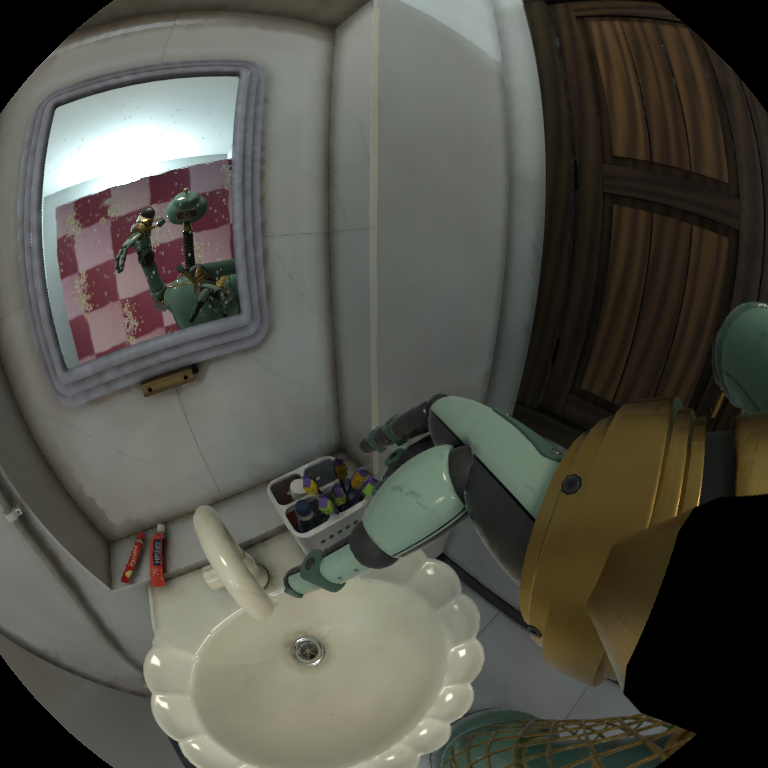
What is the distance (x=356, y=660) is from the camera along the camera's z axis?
316mm

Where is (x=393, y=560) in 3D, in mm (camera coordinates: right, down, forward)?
(3, 57, 79)

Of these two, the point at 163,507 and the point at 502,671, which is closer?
the point at 163,507

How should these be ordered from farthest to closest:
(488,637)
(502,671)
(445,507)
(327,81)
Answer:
(488,637) → (502,671) → (327,81) → (445,507)

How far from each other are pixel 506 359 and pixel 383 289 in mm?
403

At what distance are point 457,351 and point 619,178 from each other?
489mm

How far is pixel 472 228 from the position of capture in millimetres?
453

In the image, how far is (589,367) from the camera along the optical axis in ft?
1.52

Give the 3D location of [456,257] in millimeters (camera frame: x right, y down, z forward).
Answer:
(128, -223, 454)

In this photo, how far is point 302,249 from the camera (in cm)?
38.9

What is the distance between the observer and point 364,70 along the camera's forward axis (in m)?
0.22

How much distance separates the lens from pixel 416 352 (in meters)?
0.48

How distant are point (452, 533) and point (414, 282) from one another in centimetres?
100.2

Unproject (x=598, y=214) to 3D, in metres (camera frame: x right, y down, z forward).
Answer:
(0.391, -0.309, 0.345)

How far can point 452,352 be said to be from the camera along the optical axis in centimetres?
54.8

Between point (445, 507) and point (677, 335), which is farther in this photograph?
point (677, 335)

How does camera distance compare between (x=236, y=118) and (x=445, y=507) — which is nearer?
(x=445, y=507)

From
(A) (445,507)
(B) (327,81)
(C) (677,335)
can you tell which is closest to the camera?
(A) (445,507)

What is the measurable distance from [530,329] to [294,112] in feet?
2.04

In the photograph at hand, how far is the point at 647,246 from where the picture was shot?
29.5cm

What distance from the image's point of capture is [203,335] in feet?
1.05

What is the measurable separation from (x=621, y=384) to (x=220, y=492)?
794 mm

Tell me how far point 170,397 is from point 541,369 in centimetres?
68.2
